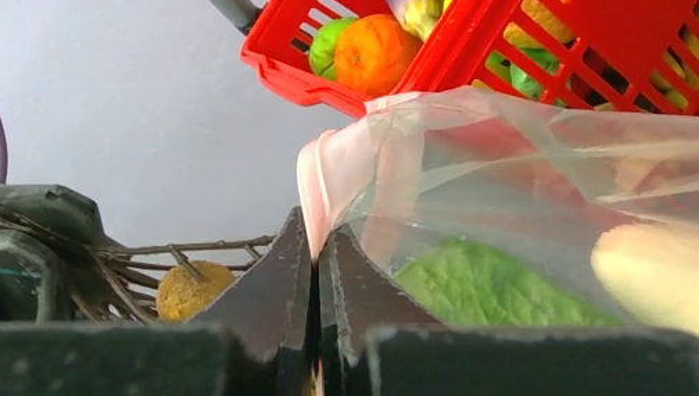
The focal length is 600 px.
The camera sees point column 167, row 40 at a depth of 78.7 centimeters.
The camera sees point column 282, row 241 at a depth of 11.9 centimeters.
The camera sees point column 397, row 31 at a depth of 41.6 centimeters.
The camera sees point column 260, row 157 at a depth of 87.9 centimeters.
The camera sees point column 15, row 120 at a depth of 73.1 centimeters.
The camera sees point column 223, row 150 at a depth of 85.3 centimeters.
